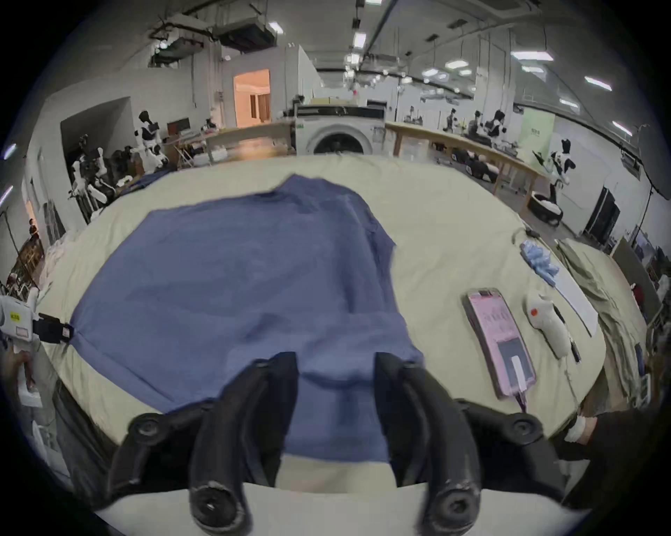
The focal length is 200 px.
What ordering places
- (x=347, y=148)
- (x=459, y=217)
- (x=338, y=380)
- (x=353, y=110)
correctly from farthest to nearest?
(x=347, y=148) → (x=353, y=110) → (x=459, y=217) → (x=338, y=380)

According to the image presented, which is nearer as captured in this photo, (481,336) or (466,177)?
(481,336)

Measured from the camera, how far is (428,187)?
0.51 m

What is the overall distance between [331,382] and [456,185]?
27.78 inches

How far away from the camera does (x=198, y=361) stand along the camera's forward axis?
0.14m

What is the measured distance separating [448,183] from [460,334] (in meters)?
0.57

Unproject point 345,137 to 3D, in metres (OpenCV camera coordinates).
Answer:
(0.066, -0.890, 1.161)

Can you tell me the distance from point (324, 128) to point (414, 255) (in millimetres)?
1224

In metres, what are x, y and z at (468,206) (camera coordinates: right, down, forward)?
(0.371, -0.173, 0.457)

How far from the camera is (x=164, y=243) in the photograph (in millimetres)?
298

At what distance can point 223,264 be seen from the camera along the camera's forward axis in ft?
0.86

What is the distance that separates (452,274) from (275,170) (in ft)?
1.84

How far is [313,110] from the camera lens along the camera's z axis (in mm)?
1002

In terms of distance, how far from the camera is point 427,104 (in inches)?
129.39

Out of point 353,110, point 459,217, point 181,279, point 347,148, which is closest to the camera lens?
point 181,279

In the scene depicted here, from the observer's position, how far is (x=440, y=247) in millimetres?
319

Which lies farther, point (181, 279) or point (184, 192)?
point (184, 192)

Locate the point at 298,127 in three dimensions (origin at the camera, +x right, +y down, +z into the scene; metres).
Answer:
(-0.244, -0.927, 1.082)

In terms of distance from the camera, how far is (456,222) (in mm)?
386

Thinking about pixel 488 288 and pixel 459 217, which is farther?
pixel 459 217

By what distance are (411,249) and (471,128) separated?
2.11 m

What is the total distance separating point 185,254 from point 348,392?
32.6 cm

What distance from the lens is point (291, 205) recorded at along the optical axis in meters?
0.37
